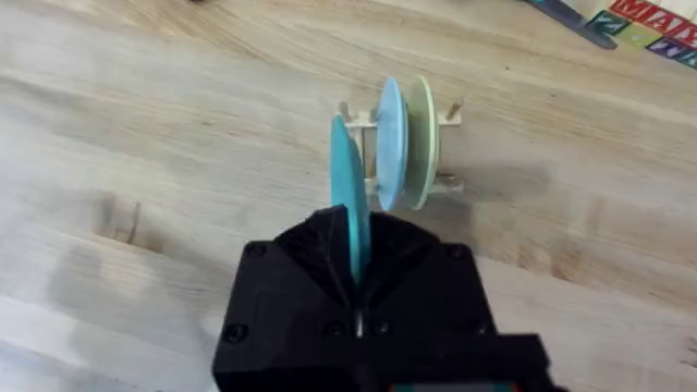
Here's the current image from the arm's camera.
**Distance of the spot at pixel (572, 185) from camera < 17 centimetres?**
no

**Given the slotted blue plate at (391, 142) and the rack at (359, 120), return the one farther from the camera.**
the rack

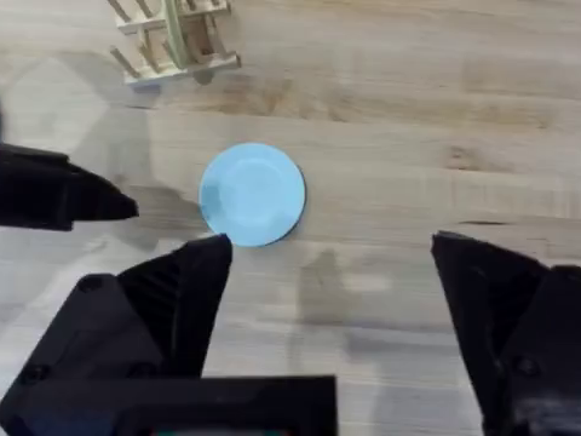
**Distance of the spot at pixel (61, 150) from camera < 100 centimetres?**
yes

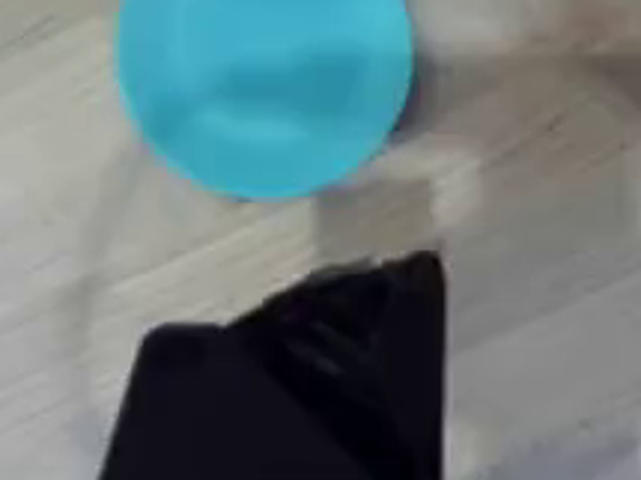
**Distance of the teal plate at (263, 46) from camera < 100 centimetres?**
yes

